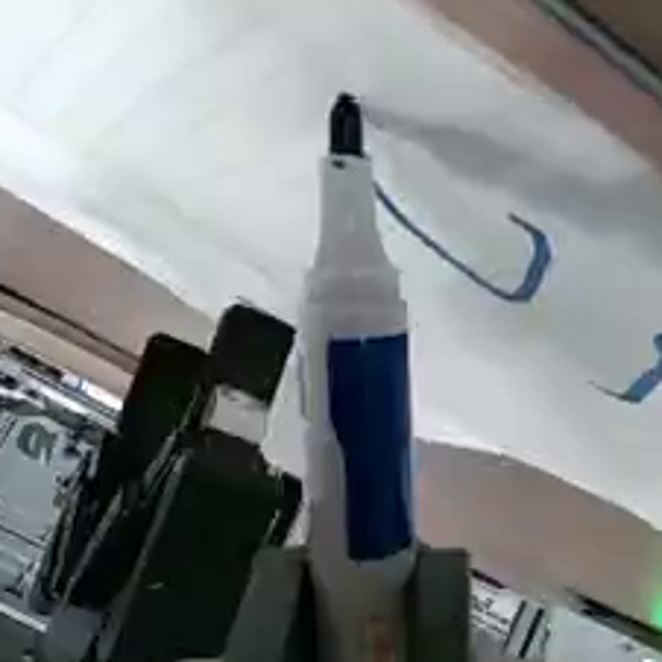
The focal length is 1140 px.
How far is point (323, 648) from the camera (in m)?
0.141
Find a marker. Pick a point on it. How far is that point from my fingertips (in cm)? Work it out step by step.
Where the fingertips would meet: pixel (372, 595), depth: about 15.6 cm
Marker: pixel (355, 347), depth: about 13.9 cm
Ahead = object depth - fingertip depth = 13.9 - 15.6 = -1.7 cm
Right of the fingertips: about -0.1 cm
Down from the fingertips: about -3.6 cm
Straight-line distance = sqrt(ahead^2 + right^2 + down^2) = sqrt((-1.7)^2 + (-0.1)^2 + (-3.6)^2) = 4.0 cm
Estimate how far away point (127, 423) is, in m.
0.389
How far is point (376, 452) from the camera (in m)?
0.139
